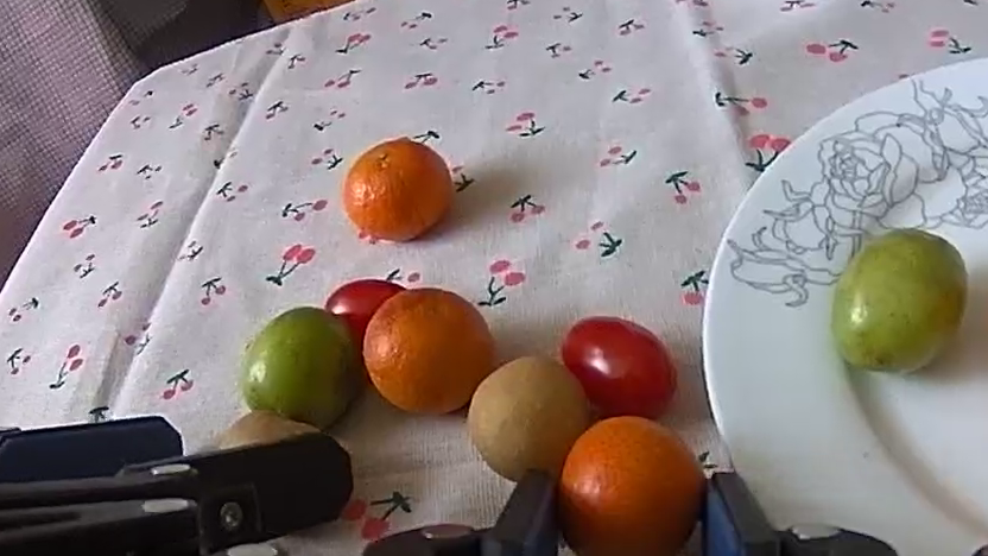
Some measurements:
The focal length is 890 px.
(1) If the green fruit @ (898,301) is towed to the right on screen, is it being pulled toward the orange @ (631,493)?
Solution: No.
(2) Moving sideways, through which edge could the green fruit @ (898,301) leave the frame only after the longer trip: left or right?
Solution: Left.
